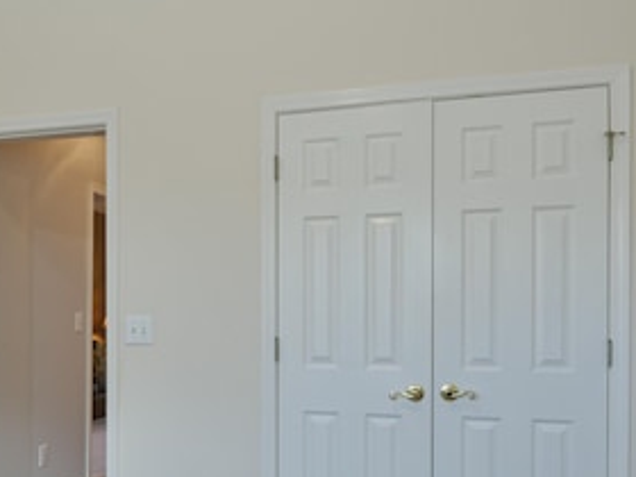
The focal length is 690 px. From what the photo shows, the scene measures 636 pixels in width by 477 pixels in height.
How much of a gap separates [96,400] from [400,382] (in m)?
5.82

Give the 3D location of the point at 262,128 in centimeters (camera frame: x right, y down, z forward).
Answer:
(-24, -43, 287)

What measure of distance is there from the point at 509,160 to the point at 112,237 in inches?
63.4

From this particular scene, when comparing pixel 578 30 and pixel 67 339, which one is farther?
pixel 67 339

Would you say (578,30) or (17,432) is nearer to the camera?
(578,30)

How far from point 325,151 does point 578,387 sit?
1.29 meters

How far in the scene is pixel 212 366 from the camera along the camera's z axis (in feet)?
9.22

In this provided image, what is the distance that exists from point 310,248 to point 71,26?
1468mm

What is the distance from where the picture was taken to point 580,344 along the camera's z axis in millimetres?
2583

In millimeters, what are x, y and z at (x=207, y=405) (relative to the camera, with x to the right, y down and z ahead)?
(-463, 696, 2795)

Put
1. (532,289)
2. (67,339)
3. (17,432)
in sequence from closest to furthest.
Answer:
(532,289)
(17,432)
(67,339)

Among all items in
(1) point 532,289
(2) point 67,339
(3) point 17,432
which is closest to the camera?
(1) point 532,289

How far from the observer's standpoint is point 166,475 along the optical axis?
2782mm

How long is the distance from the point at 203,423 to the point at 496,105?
168 cm

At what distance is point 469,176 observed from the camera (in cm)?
271

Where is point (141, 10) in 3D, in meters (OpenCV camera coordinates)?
(-0.76, -0.96, 3.06)

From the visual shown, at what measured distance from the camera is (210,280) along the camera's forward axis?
2851 mm

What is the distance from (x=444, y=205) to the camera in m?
2.71

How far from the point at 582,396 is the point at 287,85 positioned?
1.63m

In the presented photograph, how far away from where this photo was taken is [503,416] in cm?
259

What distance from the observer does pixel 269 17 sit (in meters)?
2.95

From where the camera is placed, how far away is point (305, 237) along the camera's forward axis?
280 cm

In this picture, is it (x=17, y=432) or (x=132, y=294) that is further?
(x=17, y=432)
